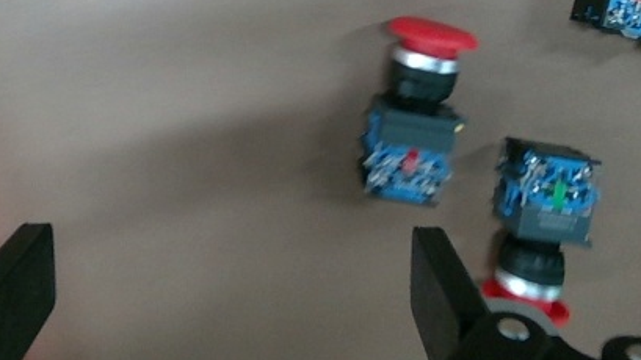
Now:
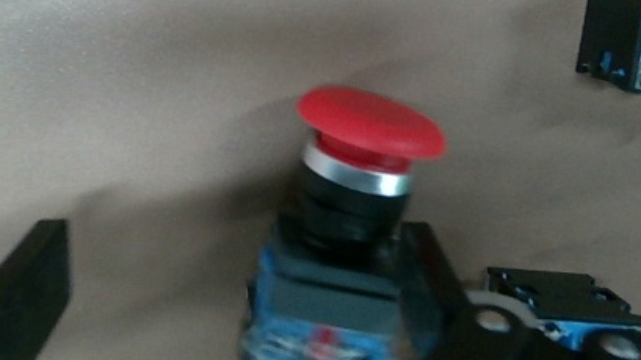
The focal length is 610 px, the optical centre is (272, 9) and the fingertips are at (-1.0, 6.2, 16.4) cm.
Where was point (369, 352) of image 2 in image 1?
[440, 163]
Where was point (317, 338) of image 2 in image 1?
[410, 156]
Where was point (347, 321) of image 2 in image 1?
[426, 145]
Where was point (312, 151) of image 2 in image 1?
[398, 51]
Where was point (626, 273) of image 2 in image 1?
[593, 145]
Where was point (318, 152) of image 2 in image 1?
[402, 52]
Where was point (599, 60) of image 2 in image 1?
[584, 11]
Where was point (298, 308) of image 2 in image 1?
[397, 139]
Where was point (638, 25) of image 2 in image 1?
out of view
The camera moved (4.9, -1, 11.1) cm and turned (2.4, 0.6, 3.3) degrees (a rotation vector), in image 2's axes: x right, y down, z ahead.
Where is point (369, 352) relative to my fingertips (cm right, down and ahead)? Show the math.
Same point in image 1: (440, 163)
Lens distortion: small
Without the rotation = (440, 163) rotated by (-2.4, -0.6, -3.3) degrees = (444, 180)
Parallax in y = 180 − 352 = -172 px
Pixels from centre = 180 − 9 = 171 px
Depth = (focal length × move down − pixels from centre × move ahead) ÷ parallax = (610 × (-1) − 171 × 11.1) ÷ (-172) = (-610 − 1898.1) ÷ (-172) = -2508.1 ÷ (-172) = 14.6 cm
Right of the camera = (x − centre x) × depth ÷ focal length = (369 − 272) × 14.6 ÷ 610 = 2.3 cm
Down from the camera = (y − centre y) × depth ÷ focal length = (352 − 9) × 14.6 ÷ 610 = 8.2 cm
From the fingertips = (right, down, depth) − fingertips = (2.3, 8.2, 14.6) − (-1.0, 6.2, 16.4) = (3.3, 2.0, -1.8) cm
Is that point where the fingertips would close? no
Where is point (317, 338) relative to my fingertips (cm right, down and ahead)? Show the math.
Same point in image 1: (410, 156)
Lens distortion: small
Without the rotation = (410, 156) rotated by (-2.4, -0.6, -3.3) degrees = (414, 175)
Parallax in y = 175 − 338 = -163 px
Pixels from centre = 175 − 9 = 166 px
Depth = (focal length × move down − pixels from centre × move ahead) ÷ parallax = (610 × (-1) − 166 × 11.1) ÷ (-163) = (-610 − 1842.6) ÷ (-163) = -2452.6 ÷ (-163) = 15.0 cm
Right of the camera = (x − centre x) × depth ÷ focal length = (317 − 272) × 15.0 ÷ 610 = 1.1 cm
Down from the camera = (y − centre y) × depth ÷ focal length = (338 − 9) × 15.0 ÷ 610 = 8.1 cm
From the fingertips = (right, down, depth) − fingertips = (1.1, 8.1, 15.0) − (-1.0, 6.2, 16.4) = (2.1, 1.9, -1.4) cm
Is that point where the fingertips would close? no
